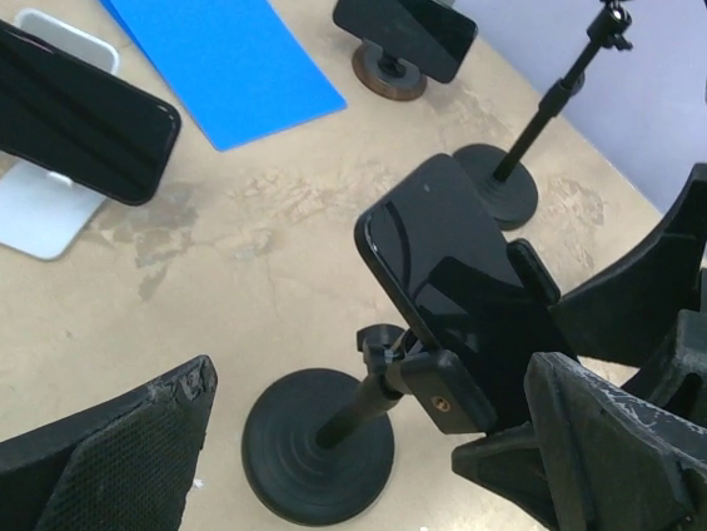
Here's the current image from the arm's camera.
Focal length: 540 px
Camera distance of pixel 142,496 in cm? Number only.
Answer: 11.2
Say how far pixel 693,402 is from pixel 651,114. Use cm. Number only.
Answer: 67.7
What's the camera depth reading for pixel 338,355 in cm? Number only.
Answer: 44.3
Between pixel 675,83 and pixel 14,484, which is nearer the lens?
Answer: pixel 14,484
